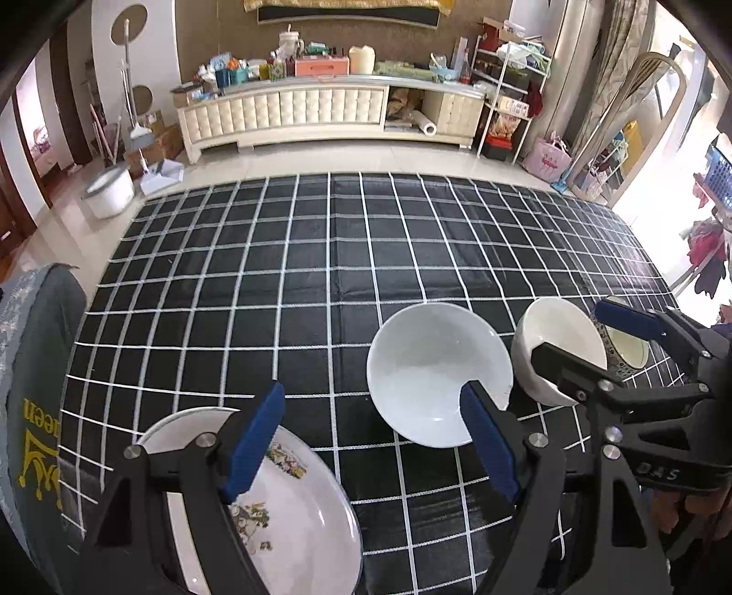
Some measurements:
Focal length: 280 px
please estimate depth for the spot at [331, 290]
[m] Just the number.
0.293
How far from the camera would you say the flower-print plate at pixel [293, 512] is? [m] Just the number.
0.155
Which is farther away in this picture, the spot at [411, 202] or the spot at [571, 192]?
spot at [571, 192]
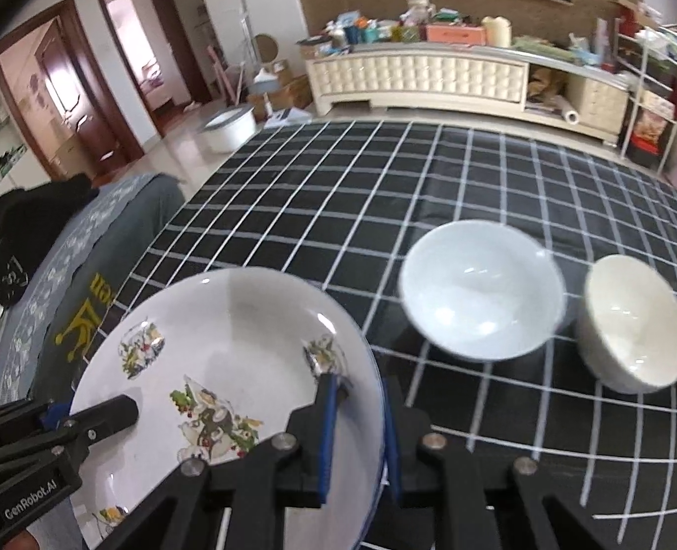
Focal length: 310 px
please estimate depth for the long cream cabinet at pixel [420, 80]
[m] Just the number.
1.290
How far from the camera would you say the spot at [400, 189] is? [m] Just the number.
0.347
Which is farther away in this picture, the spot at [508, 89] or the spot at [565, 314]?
spot at [508, 89]
